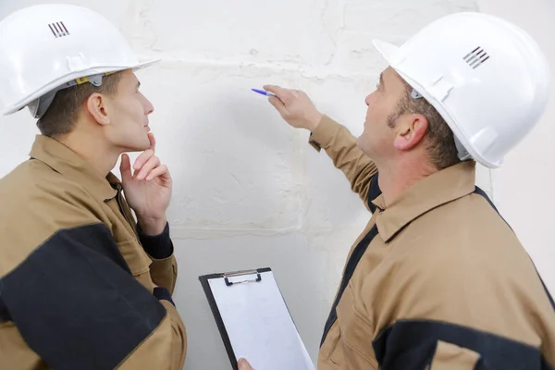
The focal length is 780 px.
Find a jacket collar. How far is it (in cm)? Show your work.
Location: (425, 197)
Endpoints: (377, 225), (474, 168)
Size in pixels = √((474 - 377)² + (225 - 168)²) = 113 px
Physical size ≈ 18.5 cm
Distance from the camera = focal length × physical size / size in pixels = 780 × 18.5 / 113 = 127.7 cm
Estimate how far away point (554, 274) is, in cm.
197.8
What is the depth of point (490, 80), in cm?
123.6
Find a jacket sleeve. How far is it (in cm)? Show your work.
Location: (346, 156)
Endpoints: (320, 121), (376, 196)
Size in pixels = √((376 - 320)² + (196 - 121)²) = 94 px
Physical size ≈ 19.5 cm
Distance from the camera = focal length × physical size / size in pixels = 780 × 19.5 / 94 = 161.8 cm
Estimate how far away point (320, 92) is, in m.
1.727
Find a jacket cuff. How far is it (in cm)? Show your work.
Location: (156, 243)
Endpoints: (137, 231), (172, 252)
Size in pixels = √((172 - 137)² + (252 - 231)²) = 41 px
Physical size ≈ 7.6 cm
Distance from the camera = focal length × physical size / size in pixels = 780 × 7.6 / 41 = 144.6 cm
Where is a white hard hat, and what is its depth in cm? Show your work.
Location: (477, 80)
Endpoints: (418, 32), (533, 127)
Size in pixels = √((533 - 418)² + (127 - 32)²) = 149 px
Physical size ≈ 24.0 cm
Distance from the camera = focal length × physical size / size in pixels = 780 × 24.0 / 149 = 125.6 cm
